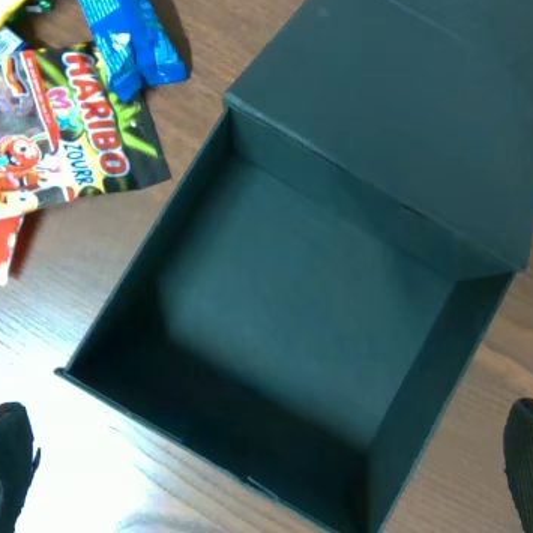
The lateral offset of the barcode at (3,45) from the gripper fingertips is 181 mm to the left.
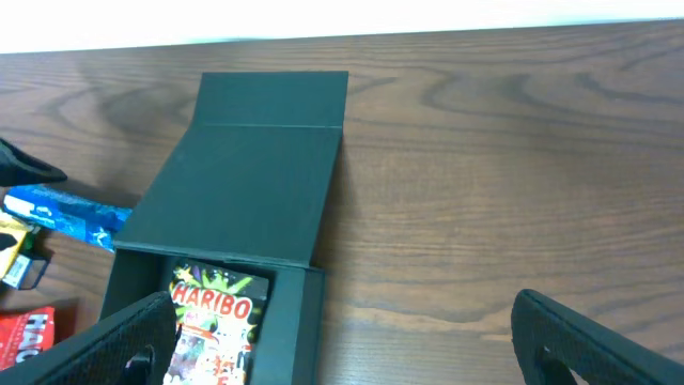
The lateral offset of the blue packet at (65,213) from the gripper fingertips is 313 mm to the left.
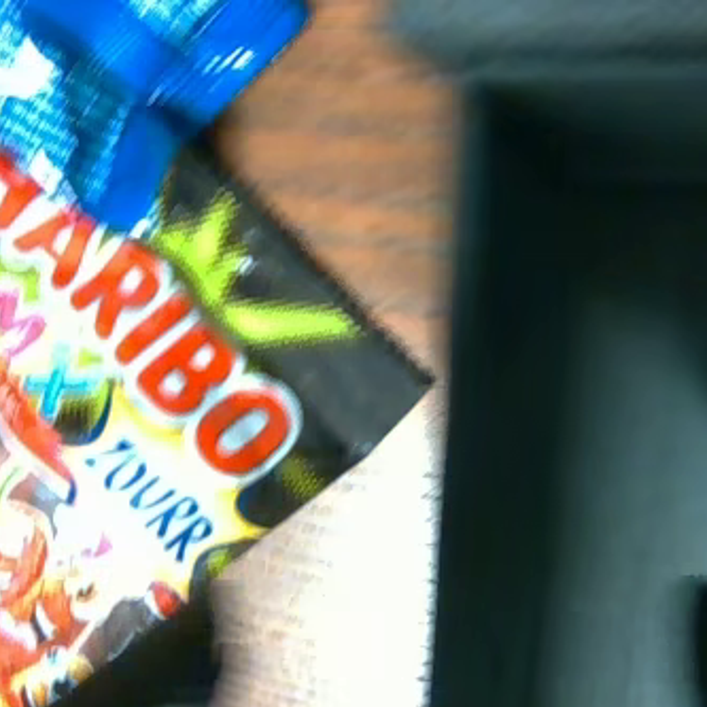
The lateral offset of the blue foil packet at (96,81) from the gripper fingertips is 64 mm to the left.
